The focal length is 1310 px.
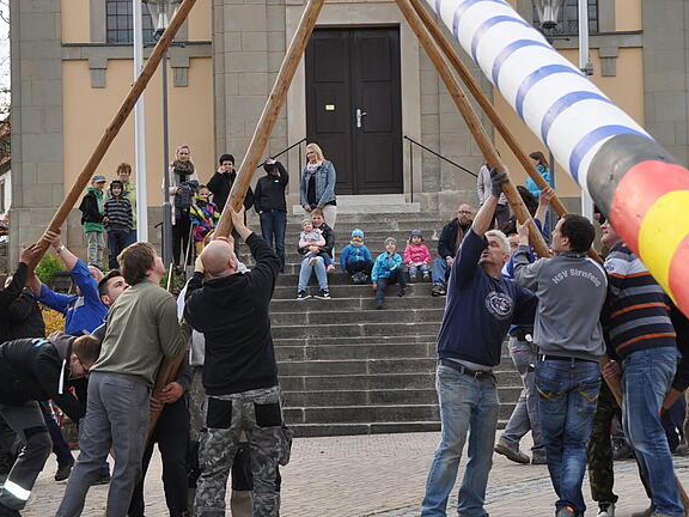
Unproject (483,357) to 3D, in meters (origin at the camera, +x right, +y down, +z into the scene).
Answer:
(0.87, 0.61, 8.15)

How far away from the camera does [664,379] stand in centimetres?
784

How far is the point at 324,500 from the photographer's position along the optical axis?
10125mm

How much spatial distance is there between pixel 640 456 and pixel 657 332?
0.76 meters

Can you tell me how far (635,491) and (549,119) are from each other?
7.89m

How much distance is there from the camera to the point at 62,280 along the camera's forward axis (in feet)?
74.0

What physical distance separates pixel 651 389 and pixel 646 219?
631cm

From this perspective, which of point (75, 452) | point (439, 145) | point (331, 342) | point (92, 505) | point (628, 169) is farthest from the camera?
point (439, 145)

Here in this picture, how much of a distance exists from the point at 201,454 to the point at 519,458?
5.00 meters

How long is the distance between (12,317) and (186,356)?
321 cm

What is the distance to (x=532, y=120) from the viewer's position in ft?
7.88

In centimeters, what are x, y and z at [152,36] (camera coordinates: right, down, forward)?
(-397, -459, 2709)

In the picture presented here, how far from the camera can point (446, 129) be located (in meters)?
25.7

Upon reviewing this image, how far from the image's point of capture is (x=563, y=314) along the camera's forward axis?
7840 millimetres

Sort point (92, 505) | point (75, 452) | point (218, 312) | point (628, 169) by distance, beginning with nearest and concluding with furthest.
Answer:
point (628, 169), point (218, 312), point (92, 505), point (75, 452)

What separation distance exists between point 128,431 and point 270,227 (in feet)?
39.6

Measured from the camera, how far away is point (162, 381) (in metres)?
8.35

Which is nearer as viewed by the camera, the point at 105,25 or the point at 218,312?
the point at 218,312

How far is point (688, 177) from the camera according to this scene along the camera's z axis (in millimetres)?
1736

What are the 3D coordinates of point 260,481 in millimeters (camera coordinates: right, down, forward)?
(-487, 1289, 7572)

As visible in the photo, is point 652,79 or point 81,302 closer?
point 81,302

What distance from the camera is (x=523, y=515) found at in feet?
29.2

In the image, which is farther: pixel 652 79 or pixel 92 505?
pixel 652 79
